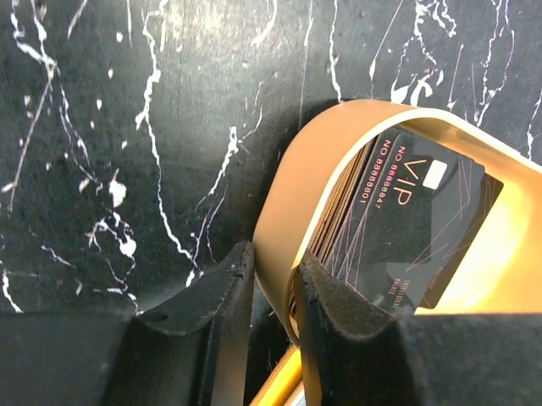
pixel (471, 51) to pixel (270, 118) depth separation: 2.6 cm
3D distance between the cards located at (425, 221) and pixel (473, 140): 3.7 cm
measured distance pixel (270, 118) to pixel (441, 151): 6.8 cm
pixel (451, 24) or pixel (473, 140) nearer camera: pixel (473, 140)
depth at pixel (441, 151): 14.2 cm
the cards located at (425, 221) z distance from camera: 15.3 cm
